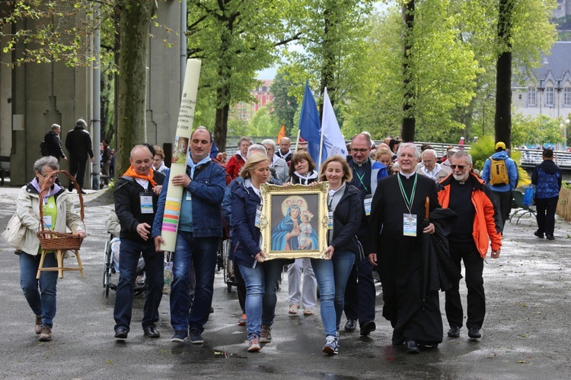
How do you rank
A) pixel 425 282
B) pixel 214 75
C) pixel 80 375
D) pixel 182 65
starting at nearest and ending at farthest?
1. pixel 80 375
2. pixel 425 282
3. pixel 182 65
4. pixel 214 75

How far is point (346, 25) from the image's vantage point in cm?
4678

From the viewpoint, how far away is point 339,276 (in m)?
9.70

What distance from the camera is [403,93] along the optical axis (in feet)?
147

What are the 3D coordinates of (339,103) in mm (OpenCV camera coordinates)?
(2539, -4088, 49250)

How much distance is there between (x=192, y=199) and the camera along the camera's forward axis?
31.1 ft

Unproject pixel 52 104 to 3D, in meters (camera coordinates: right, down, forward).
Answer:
(-7.45, -2.73, 33.22)

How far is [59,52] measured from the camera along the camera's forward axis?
25.7 meters

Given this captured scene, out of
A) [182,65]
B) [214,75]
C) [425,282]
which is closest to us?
[425,282]

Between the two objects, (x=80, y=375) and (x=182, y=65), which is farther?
(x=182, y=65)

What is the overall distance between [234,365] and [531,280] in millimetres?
7637

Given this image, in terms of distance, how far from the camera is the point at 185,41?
31.9 metres

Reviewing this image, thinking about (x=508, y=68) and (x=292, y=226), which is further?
(x=508, y=68)

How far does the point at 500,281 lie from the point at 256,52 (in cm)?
3027

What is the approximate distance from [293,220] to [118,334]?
196cm

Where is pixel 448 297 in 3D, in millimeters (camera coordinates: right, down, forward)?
(1618, 1072, 10359)

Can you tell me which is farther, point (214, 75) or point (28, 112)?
point (214, 75)

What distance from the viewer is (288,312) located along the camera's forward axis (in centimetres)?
1177

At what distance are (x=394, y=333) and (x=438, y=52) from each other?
39.0m

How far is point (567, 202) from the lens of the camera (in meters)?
29.1

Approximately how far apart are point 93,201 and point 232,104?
2005cm

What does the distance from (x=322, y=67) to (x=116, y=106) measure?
20.5m

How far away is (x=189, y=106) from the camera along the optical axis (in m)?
9.70
